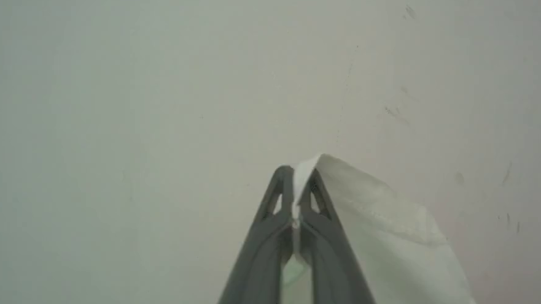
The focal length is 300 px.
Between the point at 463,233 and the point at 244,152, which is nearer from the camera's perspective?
the point at 244,152

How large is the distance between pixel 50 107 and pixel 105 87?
4.4cm

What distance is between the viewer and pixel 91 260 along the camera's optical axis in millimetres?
279

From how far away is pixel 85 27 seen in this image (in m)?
0.23

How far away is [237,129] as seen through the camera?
10.17 inches

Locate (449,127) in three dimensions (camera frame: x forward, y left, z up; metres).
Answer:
(0.270, -0.170, 0.023)

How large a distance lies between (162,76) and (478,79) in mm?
283

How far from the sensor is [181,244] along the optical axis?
11.05 inches

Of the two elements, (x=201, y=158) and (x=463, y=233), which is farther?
(x=463, y=233)

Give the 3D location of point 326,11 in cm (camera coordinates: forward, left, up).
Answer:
(24.1, -4.7, 11.8)

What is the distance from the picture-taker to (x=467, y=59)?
25.6cm

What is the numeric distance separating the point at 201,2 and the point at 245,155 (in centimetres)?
12.8

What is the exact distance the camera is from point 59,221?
26.8 cm

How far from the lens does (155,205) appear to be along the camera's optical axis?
27.0cm

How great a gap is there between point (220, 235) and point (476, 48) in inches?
11.48

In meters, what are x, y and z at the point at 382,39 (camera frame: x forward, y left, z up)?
(0.248, -0.097, 0.098)

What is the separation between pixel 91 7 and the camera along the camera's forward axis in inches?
9.09

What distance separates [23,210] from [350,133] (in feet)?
0.92

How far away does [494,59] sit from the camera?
0.26m

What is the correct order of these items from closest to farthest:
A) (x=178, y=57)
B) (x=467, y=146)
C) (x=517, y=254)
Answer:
(x=178, y=57) < (x=467, y=146) < (x=517, y=254)

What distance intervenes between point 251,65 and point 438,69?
0.17 meters

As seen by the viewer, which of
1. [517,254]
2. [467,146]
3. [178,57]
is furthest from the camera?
[517,254]
